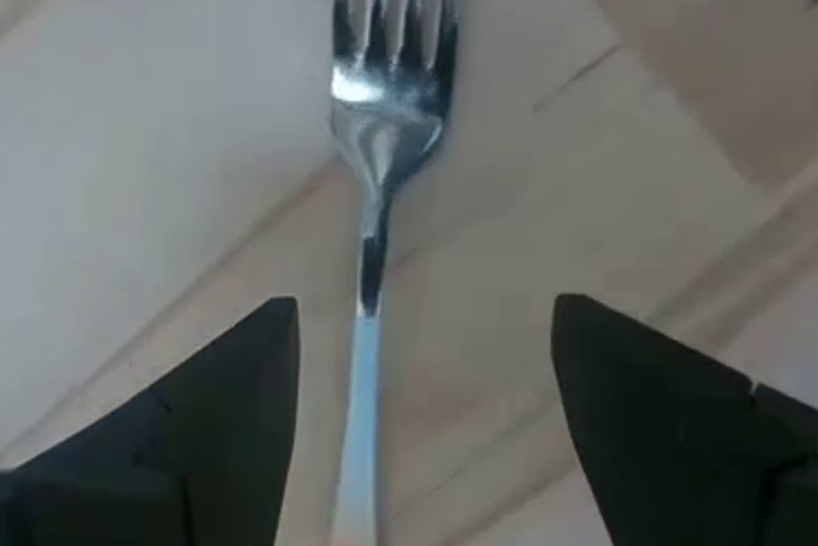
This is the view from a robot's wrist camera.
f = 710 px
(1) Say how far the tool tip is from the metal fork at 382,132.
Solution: ~3.8 centimetres
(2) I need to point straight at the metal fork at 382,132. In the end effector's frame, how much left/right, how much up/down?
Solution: 0.6 centimetres to the left / 2.1 centimetres up
